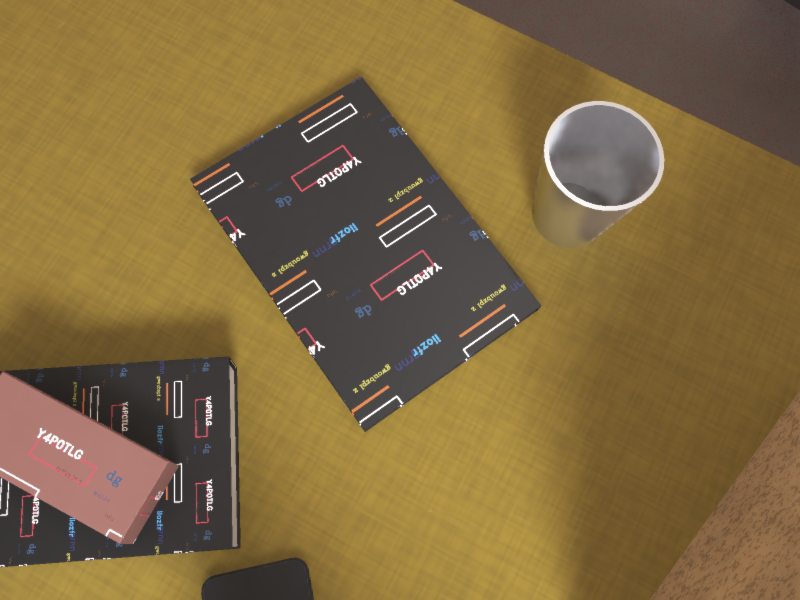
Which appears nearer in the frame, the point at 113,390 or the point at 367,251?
the point at 113,390

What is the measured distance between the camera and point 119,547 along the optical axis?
496 millimetres

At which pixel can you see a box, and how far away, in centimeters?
(78,462), 48.0 centimeters

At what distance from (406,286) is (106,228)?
220mm

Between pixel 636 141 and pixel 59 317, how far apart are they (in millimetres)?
410

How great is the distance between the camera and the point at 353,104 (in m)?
0.616

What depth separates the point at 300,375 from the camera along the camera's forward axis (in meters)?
0.567

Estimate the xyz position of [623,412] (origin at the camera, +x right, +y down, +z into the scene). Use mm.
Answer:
(155, 78, 570)

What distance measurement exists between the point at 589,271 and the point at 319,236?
19.7cm

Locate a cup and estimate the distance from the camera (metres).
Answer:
(594, 171), 0.593 metres

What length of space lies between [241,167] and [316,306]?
119 mm

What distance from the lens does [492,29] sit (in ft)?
2.148

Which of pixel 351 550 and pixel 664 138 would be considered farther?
pixel 664 138

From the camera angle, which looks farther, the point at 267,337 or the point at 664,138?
the point at 664,138

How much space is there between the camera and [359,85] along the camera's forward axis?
621 mm

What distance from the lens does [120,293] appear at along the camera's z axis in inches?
22.78

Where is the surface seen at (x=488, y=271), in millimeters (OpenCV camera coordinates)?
(63, -20, 582)

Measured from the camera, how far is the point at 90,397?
521 mm

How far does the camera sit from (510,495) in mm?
550
